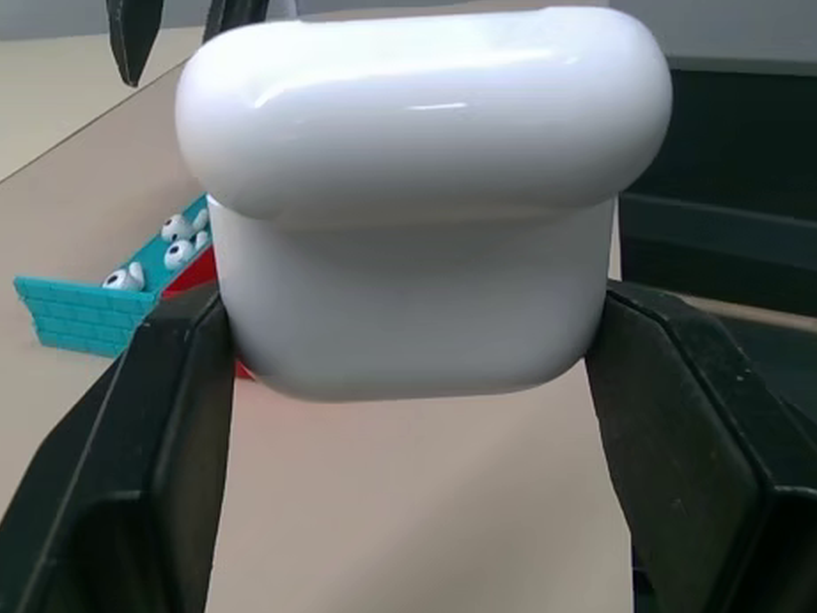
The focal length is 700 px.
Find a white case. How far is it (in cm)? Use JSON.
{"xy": [417, 174], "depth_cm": 6.8}
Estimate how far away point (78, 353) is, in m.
0.279
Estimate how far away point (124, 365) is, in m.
0.073
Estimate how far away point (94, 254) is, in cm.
35.1
